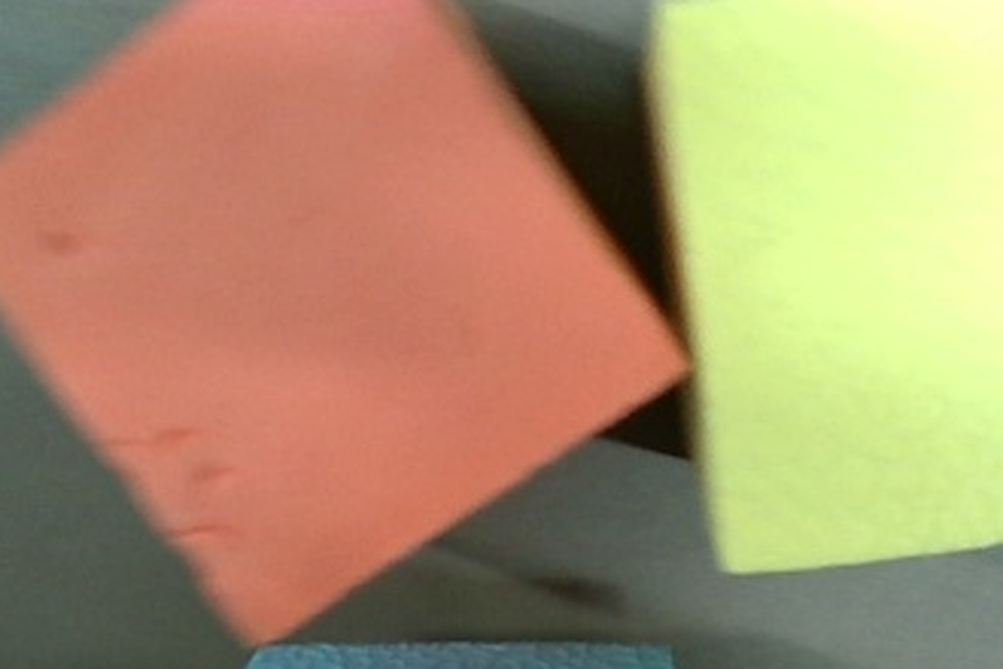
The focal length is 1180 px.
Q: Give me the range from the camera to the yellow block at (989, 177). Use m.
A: 0.112 m
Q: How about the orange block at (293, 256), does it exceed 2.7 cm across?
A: yes
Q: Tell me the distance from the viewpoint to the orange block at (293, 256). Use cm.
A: 12.3 cm
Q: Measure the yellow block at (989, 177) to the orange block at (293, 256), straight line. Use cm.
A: 6.9 cm
